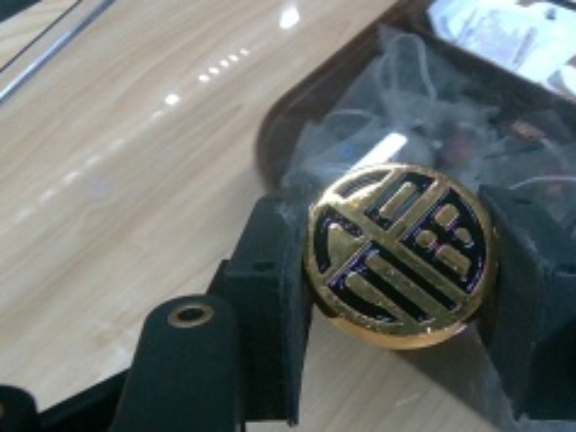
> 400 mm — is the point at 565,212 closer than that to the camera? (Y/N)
Y
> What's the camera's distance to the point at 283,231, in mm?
88 mm
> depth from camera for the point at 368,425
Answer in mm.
211 mm
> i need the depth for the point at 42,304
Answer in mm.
261 mm
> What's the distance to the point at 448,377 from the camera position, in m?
0.217 m
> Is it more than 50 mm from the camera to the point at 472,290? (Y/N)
Y
